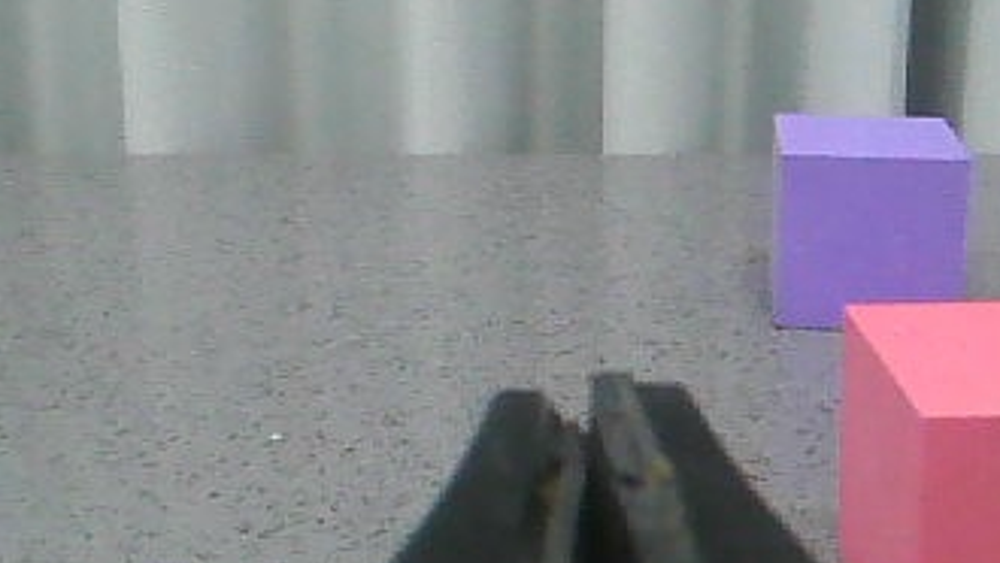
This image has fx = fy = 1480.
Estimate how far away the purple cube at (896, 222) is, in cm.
47.2
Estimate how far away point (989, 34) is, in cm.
71.6
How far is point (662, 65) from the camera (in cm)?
71.1
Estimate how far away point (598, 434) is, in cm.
10.6
